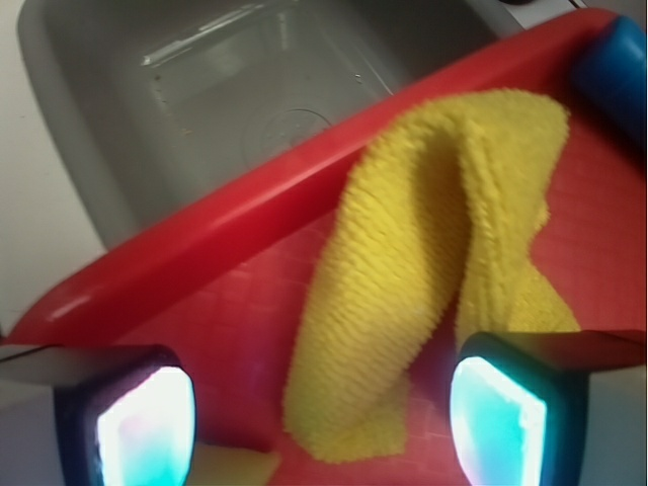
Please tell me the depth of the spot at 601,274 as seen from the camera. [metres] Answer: 0.101 metres from the camera.
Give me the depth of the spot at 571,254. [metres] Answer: Close to 0.102 metres.
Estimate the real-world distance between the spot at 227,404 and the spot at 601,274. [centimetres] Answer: Just about 12.3 centimetres.
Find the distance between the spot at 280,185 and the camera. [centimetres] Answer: I'd estimate 8.7 centimetres.
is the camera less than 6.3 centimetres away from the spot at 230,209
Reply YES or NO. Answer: NO
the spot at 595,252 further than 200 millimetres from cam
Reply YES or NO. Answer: NO
